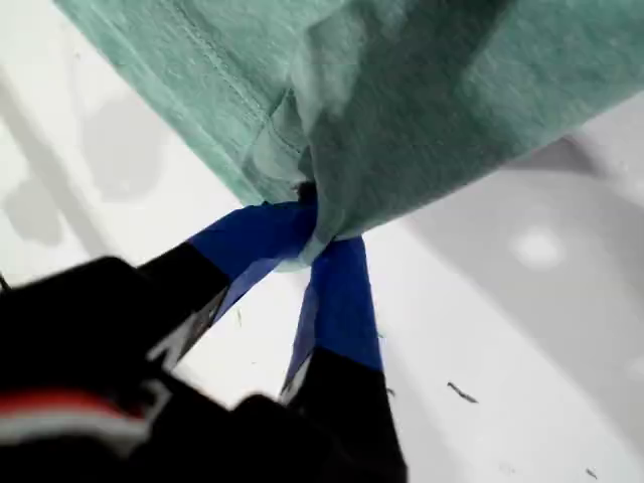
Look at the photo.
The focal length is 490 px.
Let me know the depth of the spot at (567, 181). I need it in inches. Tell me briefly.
The spot at (567, 181) sits 5.3 in from the camera.
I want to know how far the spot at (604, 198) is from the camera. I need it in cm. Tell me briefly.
The distance between the lens and the spot at (604, 198) is 13.0 cm.
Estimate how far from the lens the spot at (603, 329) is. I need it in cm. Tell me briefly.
The spot at (603, 329) appears at a camera distance of 14.9 cm.
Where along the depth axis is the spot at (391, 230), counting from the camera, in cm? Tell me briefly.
Relative to the camera, the spot at (391, 230) sits at a depth of 17.3 cm.
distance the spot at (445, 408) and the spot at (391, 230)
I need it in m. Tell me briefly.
The straight-line distance between the spot at (445, 408) and the spot at (391, 230) is 0.081 m.
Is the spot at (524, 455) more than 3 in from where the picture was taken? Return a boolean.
true
